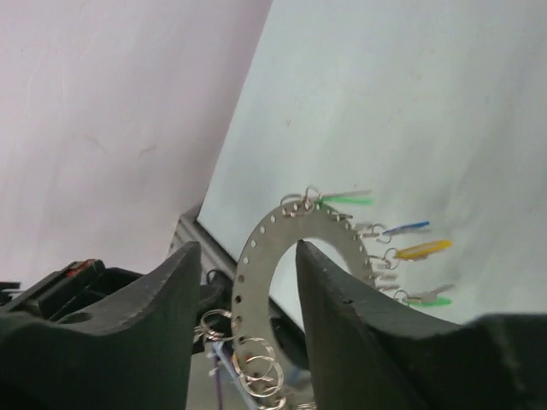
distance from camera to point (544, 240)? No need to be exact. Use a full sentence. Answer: The camera is separated from point (544, 240) by 0.30 meters.
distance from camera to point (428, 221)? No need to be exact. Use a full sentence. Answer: The camera is separated from point (428, 221) by 0.37 meters.
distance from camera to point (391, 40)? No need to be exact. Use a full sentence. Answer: The camera is separated from point (391, 40) by 0.44 meters.
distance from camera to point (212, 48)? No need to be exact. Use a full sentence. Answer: The camera is separated from point (212, 48) by 0.70 meters.
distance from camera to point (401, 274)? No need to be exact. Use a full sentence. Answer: The camera is separated from point (401, 274) by 0.38 meters.
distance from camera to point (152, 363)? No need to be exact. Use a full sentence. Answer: The camera is separated from point (152, 363) by 0.07 meters.
